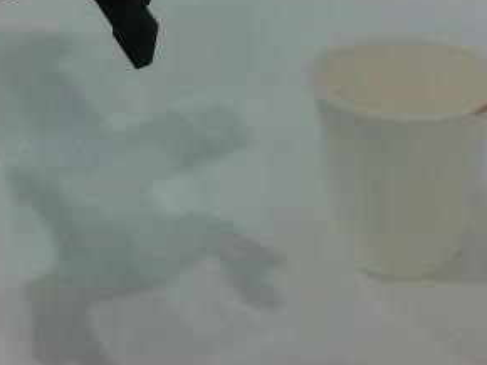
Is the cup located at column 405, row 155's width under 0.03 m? Nope
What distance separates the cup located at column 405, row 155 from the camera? Its depth is about 38.5 cm.
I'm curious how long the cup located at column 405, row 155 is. I'd say 10.1 cm.
